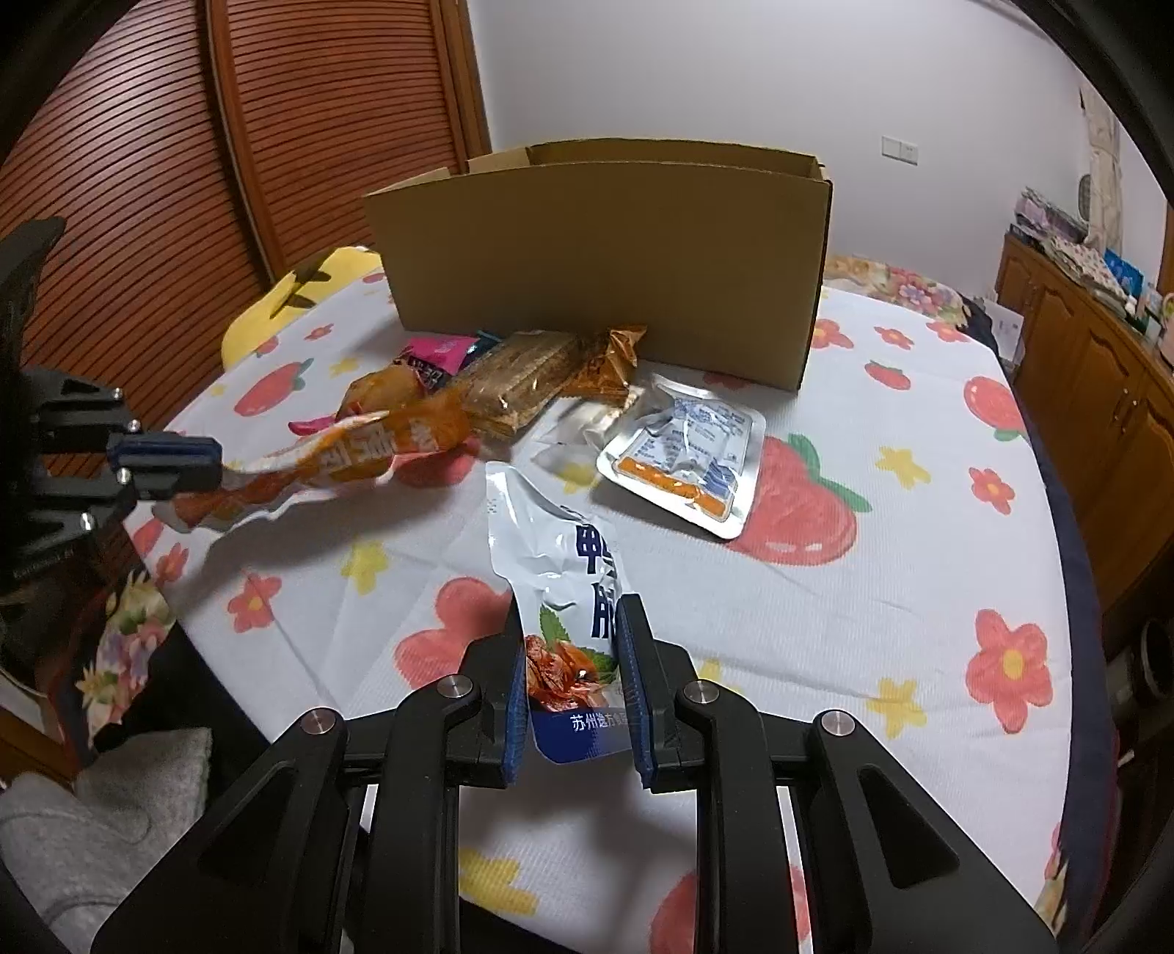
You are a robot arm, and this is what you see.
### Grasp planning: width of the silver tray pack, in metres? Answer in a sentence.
It's about 0.064 meters across.

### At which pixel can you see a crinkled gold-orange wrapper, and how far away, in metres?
(610, 360), 0.225 meters

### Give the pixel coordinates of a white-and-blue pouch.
(566, 566)

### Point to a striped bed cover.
I'd need a view that shows the striped bed cover, and this one doesn't.

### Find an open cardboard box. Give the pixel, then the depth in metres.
(602, 257), 0.229 meters

